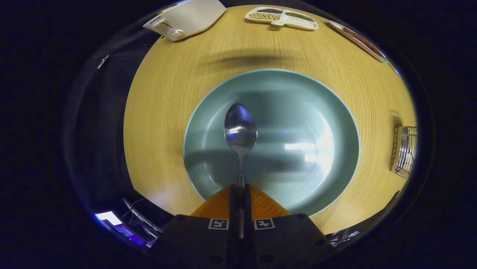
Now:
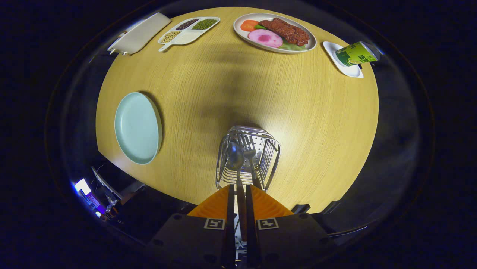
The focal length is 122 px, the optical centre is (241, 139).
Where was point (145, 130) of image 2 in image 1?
[291, 152]
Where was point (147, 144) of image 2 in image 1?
[292, 181]
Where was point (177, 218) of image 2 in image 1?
on the gripper
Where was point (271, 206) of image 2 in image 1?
on the gripper
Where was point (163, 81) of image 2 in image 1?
[311, 62]
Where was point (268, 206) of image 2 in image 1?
on the gripper
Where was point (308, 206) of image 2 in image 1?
out of view
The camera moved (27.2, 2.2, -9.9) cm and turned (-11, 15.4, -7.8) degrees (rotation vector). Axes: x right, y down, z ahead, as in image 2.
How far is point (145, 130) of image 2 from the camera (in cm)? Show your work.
Same point in image 1: (291, 152)
Lens distortion: too large to triangulate
Depth by eye ~ 24.6 cm
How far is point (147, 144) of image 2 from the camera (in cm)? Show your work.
Same point in image 1: (292, 181)
Lens distortion: too large to triangulate
Depth by eye ~ 25.7 cm
